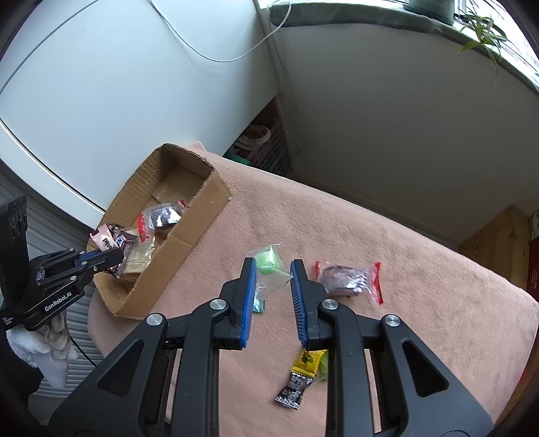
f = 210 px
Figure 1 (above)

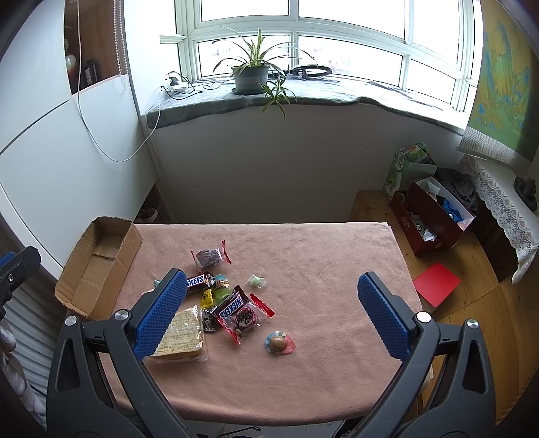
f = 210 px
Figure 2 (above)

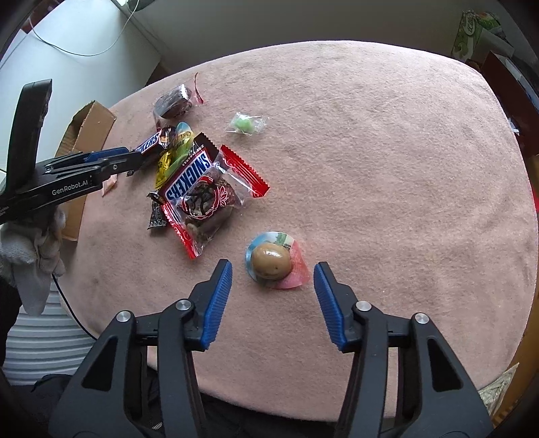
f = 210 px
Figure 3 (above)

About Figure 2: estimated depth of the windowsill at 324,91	29.3in.
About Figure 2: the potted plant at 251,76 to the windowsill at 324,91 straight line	12.3in.
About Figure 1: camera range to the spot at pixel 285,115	28.7in.
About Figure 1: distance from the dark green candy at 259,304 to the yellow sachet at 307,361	3.5in.
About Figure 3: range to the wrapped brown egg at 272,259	5.3in.
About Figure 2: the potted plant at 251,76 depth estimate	25.1in.
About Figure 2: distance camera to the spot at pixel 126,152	24.0in.
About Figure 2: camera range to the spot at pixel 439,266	23.5in.
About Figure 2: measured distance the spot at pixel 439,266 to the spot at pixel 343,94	31.9in.
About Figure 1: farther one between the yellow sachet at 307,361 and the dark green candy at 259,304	The dark green candy.
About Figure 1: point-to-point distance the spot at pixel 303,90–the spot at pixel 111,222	25.1in.
